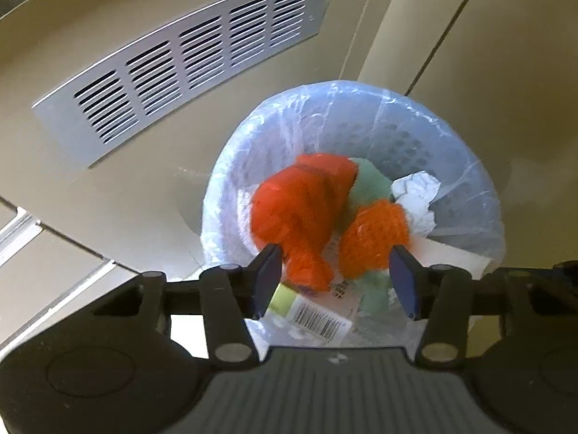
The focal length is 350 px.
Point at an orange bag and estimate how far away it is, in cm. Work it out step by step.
Location: (297, 206)
Opposite edges: (251, 205), (334, 224)
Size in pixels = √((334 - 251)² + (224 - 205)²) = 85 px
True size ≈ 6.7 cm
Depth = focal length · true size / size in pixels = 350 · 6.7 / 85 = 27.6 cm
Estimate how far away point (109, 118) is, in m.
0.197
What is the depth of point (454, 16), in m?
0.307
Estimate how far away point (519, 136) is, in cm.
32.3
